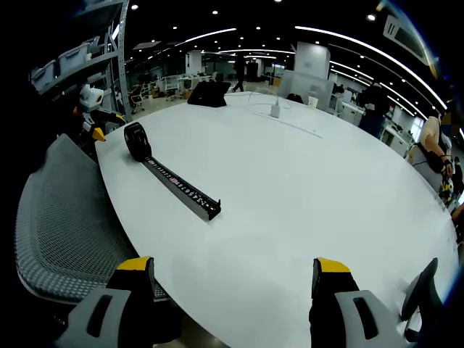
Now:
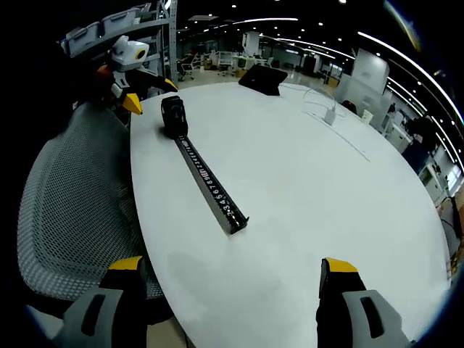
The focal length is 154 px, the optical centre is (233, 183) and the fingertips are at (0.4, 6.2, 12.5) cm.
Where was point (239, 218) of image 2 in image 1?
[212, 204]
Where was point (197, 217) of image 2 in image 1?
[176, 215]
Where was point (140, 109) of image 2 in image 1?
[105, 139]
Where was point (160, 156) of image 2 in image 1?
[131, 177]
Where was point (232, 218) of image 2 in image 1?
[206, 206]
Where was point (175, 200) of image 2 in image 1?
[154, 207]
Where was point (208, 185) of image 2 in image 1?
[179, 187]
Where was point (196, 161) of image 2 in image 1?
[164, 173]
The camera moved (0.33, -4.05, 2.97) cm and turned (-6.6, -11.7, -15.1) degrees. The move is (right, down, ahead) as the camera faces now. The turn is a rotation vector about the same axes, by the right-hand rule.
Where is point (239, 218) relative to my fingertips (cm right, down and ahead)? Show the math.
Match in image 1: (212, 204)
Lens distortion: small
Corrected for the turn = (212, 204) rotated by (6.6, 11.7, 15.1) degrees = (241, 184)
Parallax in y = 184 - 218 = -34 px
Pixels from centre = 184 - 183 = 1 px
Depth = (focal length * move down - pixels from centre * move ahead) / parallax = (154 * (-4.05) - 1 * 2.97) / (-34) = (-623.7 - 2.97) / (-34) = -626.67 / (-34) = 18.4 cm
Right of the camera = (x - centre x) * depth / focal length = (239 - 233) * 18.4 / 154 = 0.7 cm
Down from the camera = (y - centre y) * depth / focal length = (218 - 183) * 18.4 / 154 = 4.2 cm
From the fingertips = (right, down, depth) - fingertips = (0.7, 4.2, 18.4) - (0.4, 6.2, 12.5) = (0.3, -2.0, 5.9) cm
Is that point where the fingertips would close? no
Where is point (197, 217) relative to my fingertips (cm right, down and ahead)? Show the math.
Match in image 1: (176, 215)
Lens distortion: small
Corrected for the turn = (176, 215) rotated by (6.6, 11.7, 15.1) degrees = (206, 185)
Parallax in y = 185 - 217 = -32 px
Pixels from centre = 185 - 183 = 2 px
Depth = (focal length * move down - pixels from centre * move ahead) / parallax = (154 * (-4.05) - 2 * 2.97) / (-32) = (-623.7 - 5.94) / (-32) = -629.64 / (-32) = 19.7 cm
Right of the camera: about -4.8 cm
Down from the camera: about 4.5 cm
From the fingertips = (right, down, depth) - fingertips = (-4.8, 4.5, 19.7) - (0.4, 6.2, 12.5) = (-5.2, -1.7, 7.2) cm
Is that point where the fingertips would close? no
